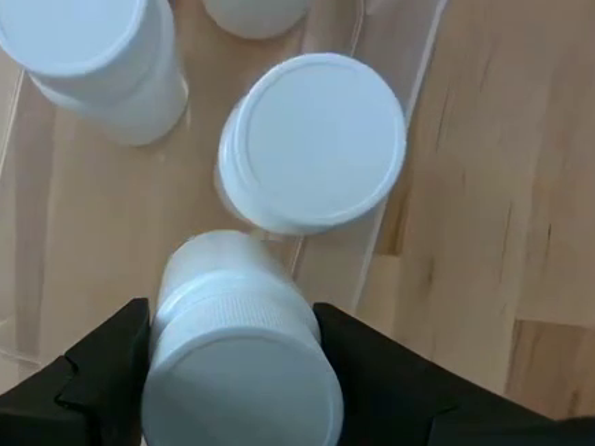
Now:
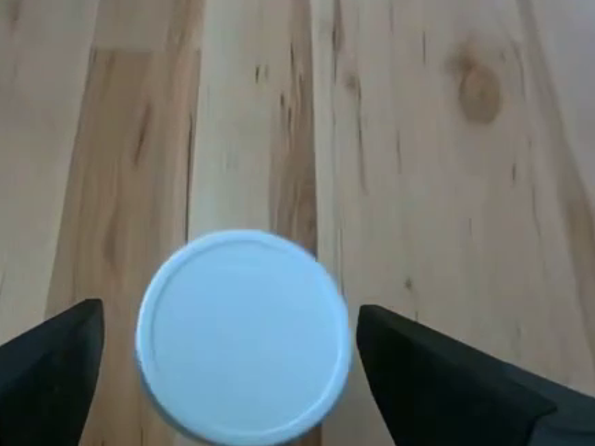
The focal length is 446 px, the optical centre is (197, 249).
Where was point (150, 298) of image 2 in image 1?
moved
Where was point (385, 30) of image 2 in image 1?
out of view
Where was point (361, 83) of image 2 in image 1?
out of view
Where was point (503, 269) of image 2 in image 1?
out of view
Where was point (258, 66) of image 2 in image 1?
out of view
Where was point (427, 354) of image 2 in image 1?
on the gripper
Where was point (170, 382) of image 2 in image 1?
moved
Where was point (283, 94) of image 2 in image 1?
out of view
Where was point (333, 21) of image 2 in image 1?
out of view
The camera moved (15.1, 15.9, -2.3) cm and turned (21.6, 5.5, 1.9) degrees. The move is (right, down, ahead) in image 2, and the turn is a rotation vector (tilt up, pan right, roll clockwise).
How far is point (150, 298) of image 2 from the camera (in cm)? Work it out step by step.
In image 1: it moved, so can't triangulate
Depth ~ 8.3 cm
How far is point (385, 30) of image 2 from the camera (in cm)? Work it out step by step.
In image 1: out of view, so can't triangulate
Depth ~ 19.3 cm
